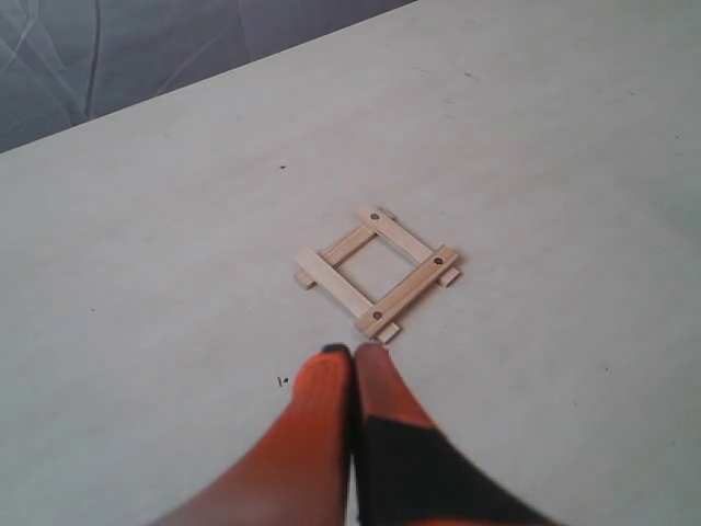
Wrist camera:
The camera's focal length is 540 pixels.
distance from camera to the spot at (34,16): 64.2cm
distance from camera to the spot at (199,157): 57.5cm
distance from camera to the spot at (291,151): 57.6cm
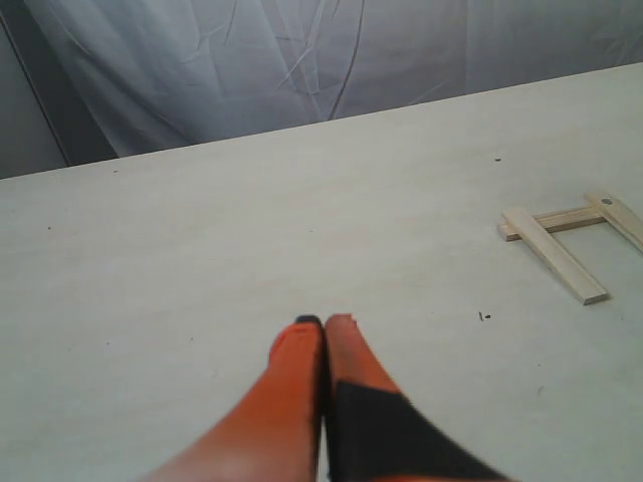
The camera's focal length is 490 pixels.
distance from camera to the spot at (84,317): 40.6cm
distance from camera to the spot at (344,342): 10.0cm
distance from camera to the spot at (111,233): 50.9cm
